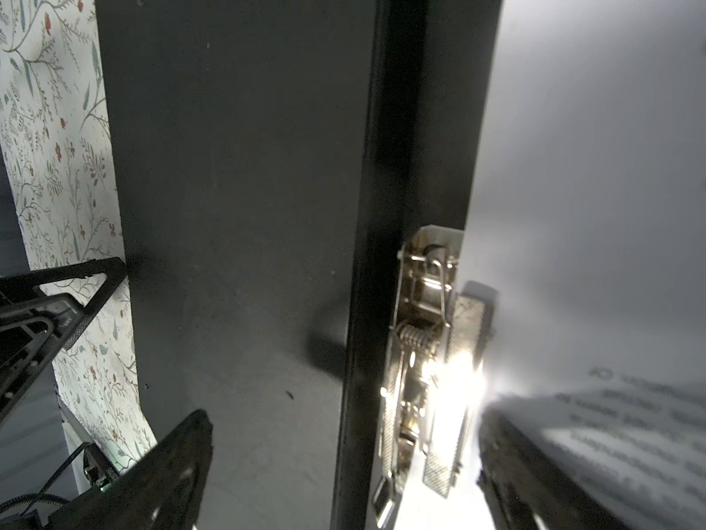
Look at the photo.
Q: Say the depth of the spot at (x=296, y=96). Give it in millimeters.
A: ~94mm
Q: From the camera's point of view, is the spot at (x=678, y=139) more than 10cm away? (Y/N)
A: N
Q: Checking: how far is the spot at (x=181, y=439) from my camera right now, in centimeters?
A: ~7.7cm
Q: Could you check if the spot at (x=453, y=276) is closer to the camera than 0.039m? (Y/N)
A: N
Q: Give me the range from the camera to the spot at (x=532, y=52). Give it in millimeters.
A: ~70mm
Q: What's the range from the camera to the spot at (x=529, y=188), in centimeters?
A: ~7.5cm
